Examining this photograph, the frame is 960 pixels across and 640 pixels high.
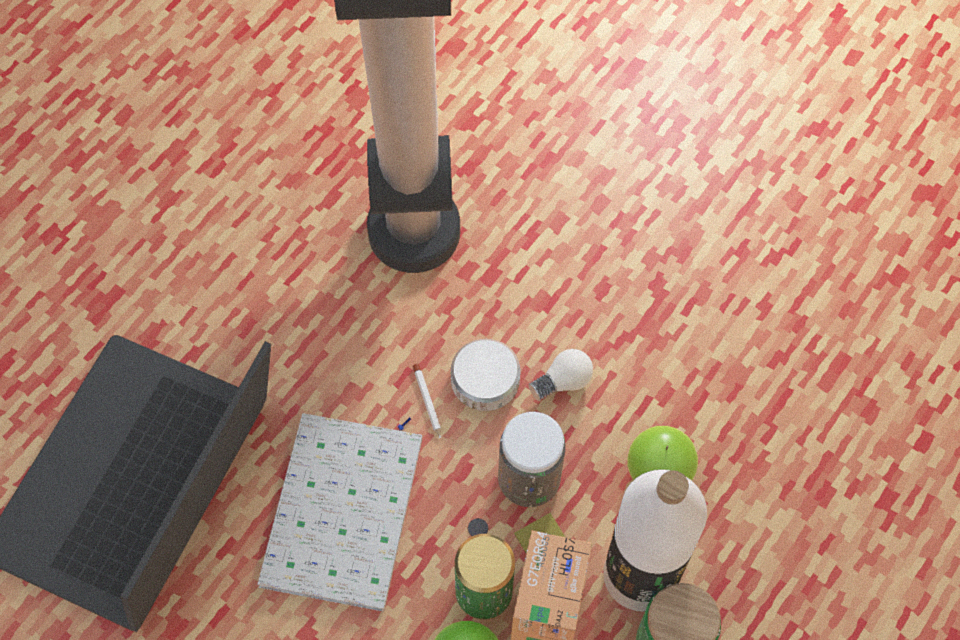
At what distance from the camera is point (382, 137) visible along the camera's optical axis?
1.621 metres

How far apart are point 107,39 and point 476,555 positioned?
933 millimetres

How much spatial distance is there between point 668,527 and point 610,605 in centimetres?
26.5

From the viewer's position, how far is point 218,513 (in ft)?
5.829

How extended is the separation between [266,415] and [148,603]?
27.3cm

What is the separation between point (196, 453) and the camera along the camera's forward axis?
1.795 metres

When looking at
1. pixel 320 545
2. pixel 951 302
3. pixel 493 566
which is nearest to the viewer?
pixel 493 566

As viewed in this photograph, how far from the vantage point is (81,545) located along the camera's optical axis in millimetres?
1746

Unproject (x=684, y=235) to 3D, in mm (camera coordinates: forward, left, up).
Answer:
(1943, -265, 110)

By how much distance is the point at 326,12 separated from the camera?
2.094 metres

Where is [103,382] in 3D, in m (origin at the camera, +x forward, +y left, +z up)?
(1.836, 0.461, -0.077)

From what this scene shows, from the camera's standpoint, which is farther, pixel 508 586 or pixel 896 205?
pixel 896 205

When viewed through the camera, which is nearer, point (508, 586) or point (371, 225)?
point (508, 586)

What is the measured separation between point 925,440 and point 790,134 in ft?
1.495

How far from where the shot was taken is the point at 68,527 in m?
1.756

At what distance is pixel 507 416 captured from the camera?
6.011 ft

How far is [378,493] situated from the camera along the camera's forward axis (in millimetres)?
1773

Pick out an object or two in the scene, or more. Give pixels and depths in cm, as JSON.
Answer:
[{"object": "coin", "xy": [477, 527], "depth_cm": 176.9}, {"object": "bottle", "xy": [653, 537], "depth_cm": 151.0}]
